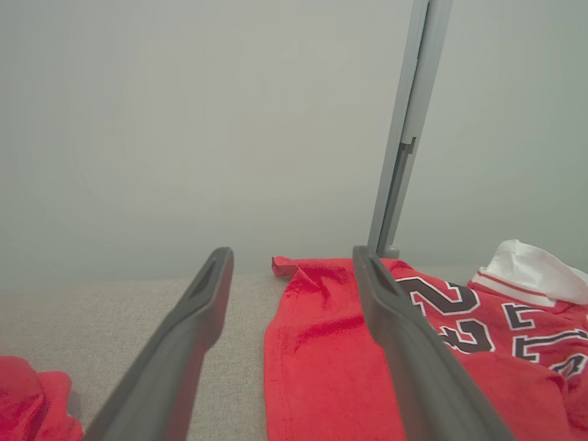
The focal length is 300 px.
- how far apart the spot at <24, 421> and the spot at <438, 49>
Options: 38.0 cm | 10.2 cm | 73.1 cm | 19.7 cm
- 73.1 cm
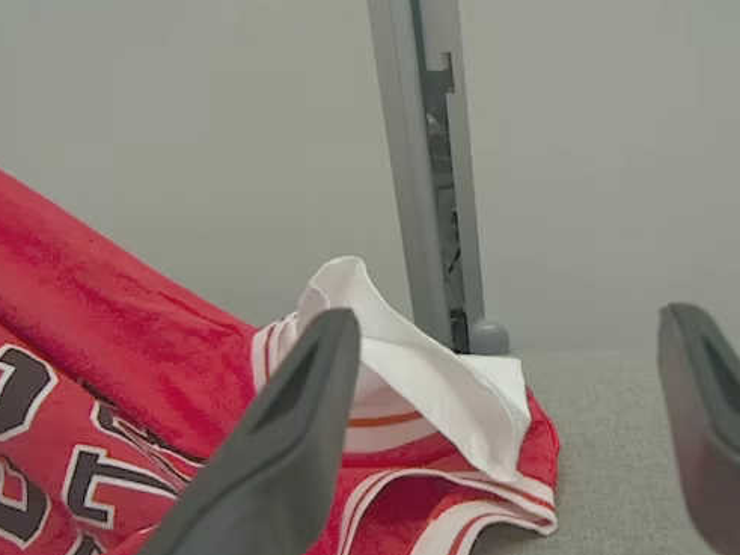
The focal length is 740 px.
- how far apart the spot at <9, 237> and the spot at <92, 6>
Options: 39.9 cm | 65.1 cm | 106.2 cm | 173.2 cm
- 39.9 cm
